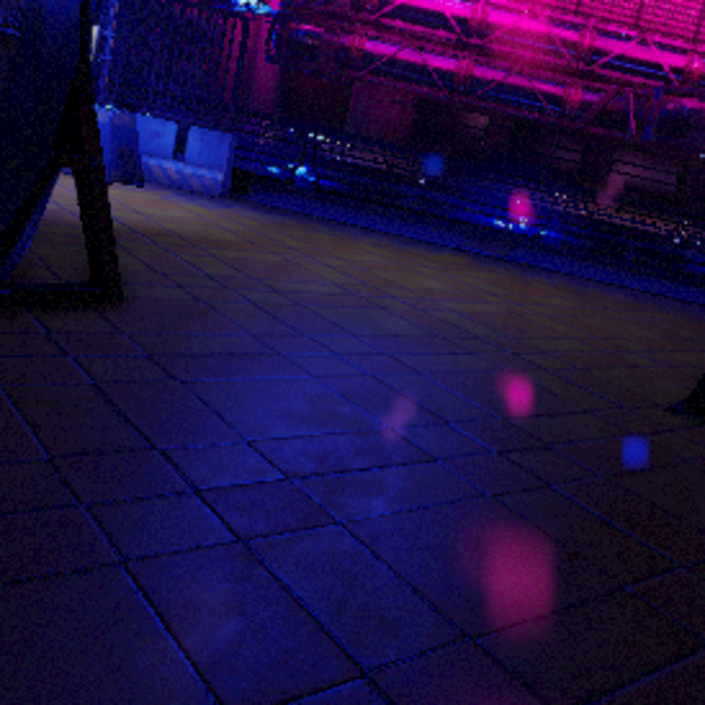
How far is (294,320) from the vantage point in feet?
22.5

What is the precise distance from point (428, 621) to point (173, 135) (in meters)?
11.7

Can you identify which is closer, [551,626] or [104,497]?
[551,626]

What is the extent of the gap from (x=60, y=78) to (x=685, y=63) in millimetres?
35130

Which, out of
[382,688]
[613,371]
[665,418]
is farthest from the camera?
[613,371]

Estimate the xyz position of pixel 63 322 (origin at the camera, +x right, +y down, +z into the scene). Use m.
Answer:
(-1.77, -0.22, 5.76)

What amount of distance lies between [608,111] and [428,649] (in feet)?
117

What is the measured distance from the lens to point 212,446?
4.23 metres

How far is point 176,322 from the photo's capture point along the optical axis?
620 cm

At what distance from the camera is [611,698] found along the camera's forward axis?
8.95 feet

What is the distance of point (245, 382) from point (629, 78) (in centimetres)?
3462

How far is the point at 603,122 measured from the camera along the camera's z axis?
3533 cm

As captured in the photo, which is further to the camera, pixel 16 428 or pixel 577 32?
pixel 577 32

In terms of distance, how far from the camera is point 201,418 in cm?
456

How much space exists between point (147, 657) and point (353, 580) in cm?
81

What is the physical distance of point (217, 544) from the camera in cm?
337

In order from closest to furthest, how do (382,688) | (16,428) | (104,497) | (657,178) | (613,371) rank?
(382,688), (104,497), (16,428), (613,371), (657,178)

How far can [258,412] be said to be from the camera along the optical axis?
4758mm

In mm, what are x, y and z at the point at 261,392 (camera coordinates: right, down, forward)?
(-485, 212, 5086)

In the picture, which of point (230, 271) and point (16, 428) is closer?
point (16, 428)

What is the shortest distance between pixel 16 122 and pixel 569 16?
34637 mm

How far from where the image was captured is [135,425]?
4.34 metres

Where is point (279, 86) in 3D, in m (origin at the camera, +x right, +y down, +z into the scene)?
(-4.22, -16.83, 52.32)
